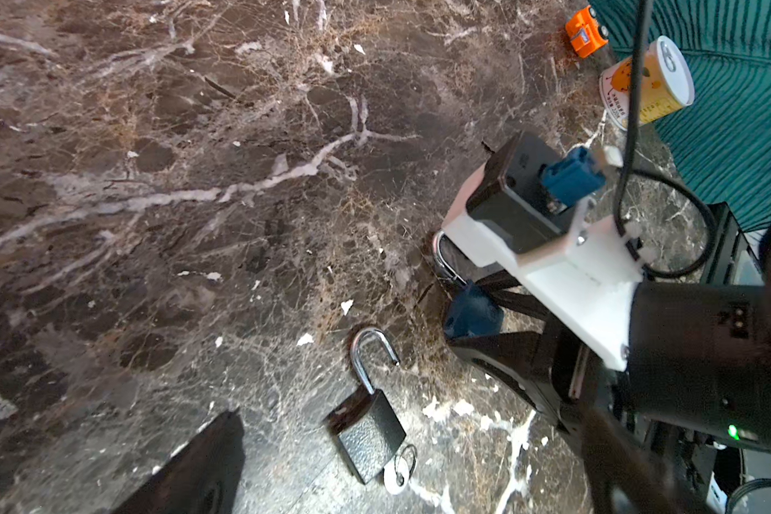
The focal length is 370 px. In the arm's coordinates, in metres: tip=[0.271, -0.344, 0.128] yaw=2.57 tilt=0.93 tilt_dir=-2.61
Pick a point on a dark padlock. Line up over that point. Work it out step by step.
Dark padlock: pixel (366, 428)
Spot straight below the gripper: (287, 396)
Offset right in the picture ≈ 0.038 m
Offset up in the picture ≈ -0.016 m
Picture right, in the arm's axes = (cos(yaw), sin(yaw)) = (cos(2.57), sin(2.57)) = (-0.841, 0.541)
Picture up, in the arm's axes = (-sin(yaw), cos(yaw)) = (-0.541, -0.841)
Move = offset right × picture right + offset up × picture up = 0.038 × (-0.841, 0.541) + (-0.016) × (-0.541, -0.841) = (-0.023, 0.034) m
Goal = tip + move = (0.271, -0.344) + (-0.023, 0.034) = (0.248, -0.310) m
Distance to move = √((-0.023)² + 0.034²) = 0.041 m
Lined up before moving (within 0.02 m)? 0.041 ≥ 0.02, so no
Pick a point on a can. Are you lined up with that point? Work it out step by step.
Can: pixel (667, 92)
Spot straight below the gripper: (287, 396)
Offset right in the picture ≈ 0.339 m
Offset up in the picture ≈ 0.251 m
Picture right, in the arm's axes = (cos(yaw), sin(yaw)) = (cos(2.57), sin(2.57)) = (-0.841, 0.541)
Picture up, in the arm's axes = (-sin(yaw), cos(yaw)) = (-0.541, -0.841)
Move = offset right × picture right + offset up × picture up = 0.339 × (-0.841, 0.541) + 0.251 × (-0.541, -0.841) = (-0.421, -0.028) m
Goal = tip + move = (0.271, -0.344) + (-0.421, -0.028) = (-0.150, -0.372) m
Distance to move = √((-0.421)² + (-0.028)²) = 0.422 m
Lined up (within 0.02 m)? 0.422 ≥ 0.02, so no
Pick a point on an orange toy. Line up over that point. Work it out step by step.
Orange toy: pixel (586, 32)
Spot straight below the gripper: (287, 396)
Offset right in the picture ≈ 0.274 m
Offset up in the picture ≈ 0.320 m
Picture right, in the arm's axes = (cos(yaw), sin(yaw)) = (cos(2.57), sin(2.57)) = (-0.841, 0.541)
Picture up, in the arm's axes = (-sin(yaw), cos(yaw)) = (-0.541, -0.841)
Move = offset right × picture right + offset up × picture up = 0.274 × (-0.841, 0.541) + 0.320 × (-0.541, -0.841) = (-0.404, -0.121) m
Goal = tip + move = (0.271, -0.344) + (-0.404, -0.121) = (-0.133, -0.465) m
Distance to move = √((-0.404)² + (-0.121)²) = 0.422 m
Lined up before moving (within 0.02 m)? 0.422 ≥ 0.02, so no
